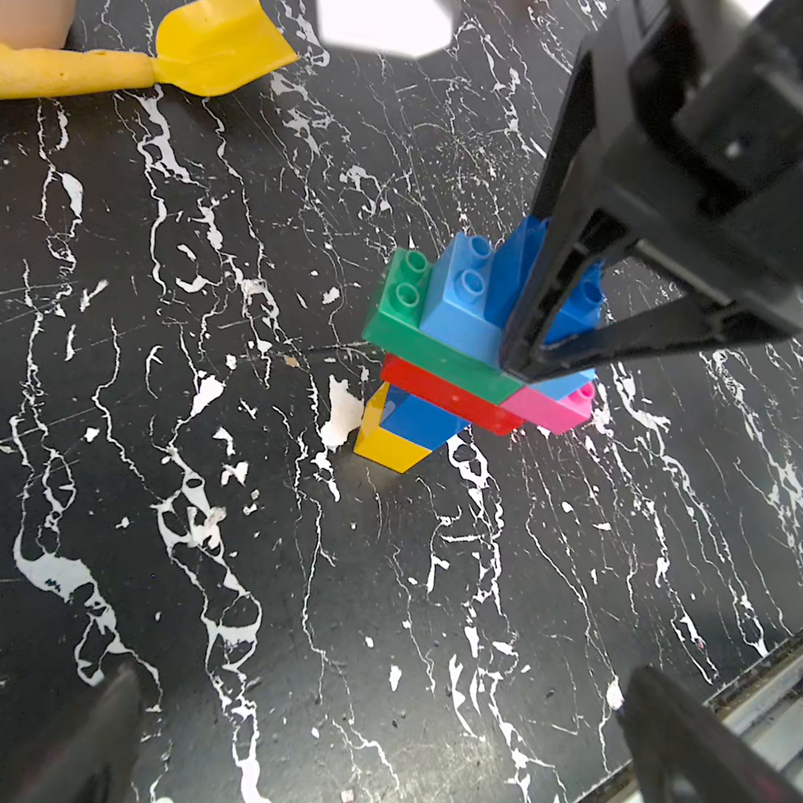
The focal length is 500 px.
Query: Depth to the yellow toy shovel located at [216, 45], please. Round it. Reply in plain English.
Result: Roughly 34 cm from the viewpoint.
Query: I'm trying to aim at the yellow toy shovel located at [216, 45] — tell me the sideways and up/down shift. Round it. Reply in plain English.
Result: Shift 12 cm left and 14 cm up.
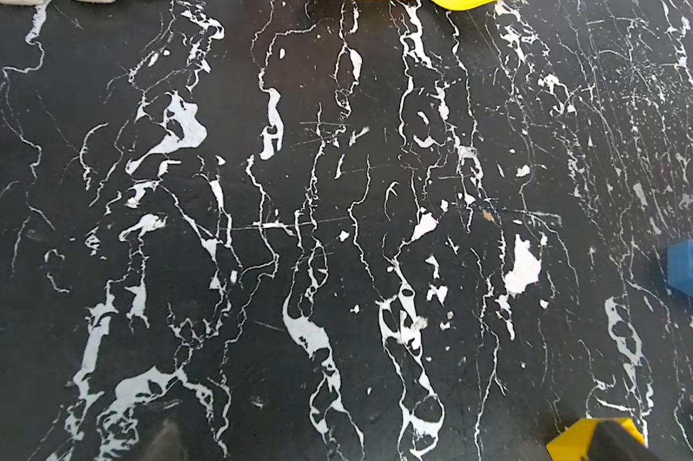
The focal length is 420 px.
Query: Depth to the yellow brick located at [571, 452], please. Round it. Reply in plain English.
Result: Roughly 23 cm from the viewpoint.
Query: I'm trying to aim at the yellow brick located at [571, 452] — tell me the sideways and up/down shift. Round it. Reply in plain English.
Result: Shift 10 cm right and 13 cm down.
